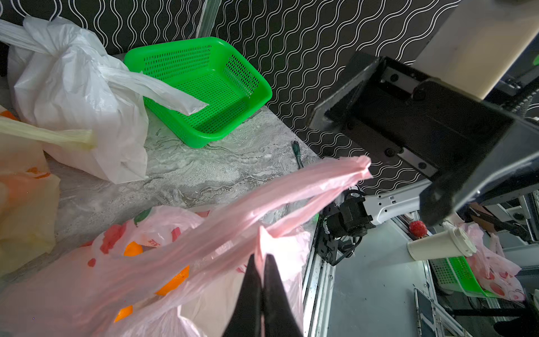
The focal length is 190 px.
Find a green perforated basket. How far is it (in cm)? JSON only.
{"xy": [201, 66], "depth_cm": 63.0}
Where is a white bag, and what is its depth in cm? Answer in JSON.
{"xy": [73, 88], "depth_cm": 24.1}
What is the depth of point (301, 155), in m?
0.722
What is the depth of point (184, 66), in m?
0.564
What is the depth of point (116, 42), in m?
0.511
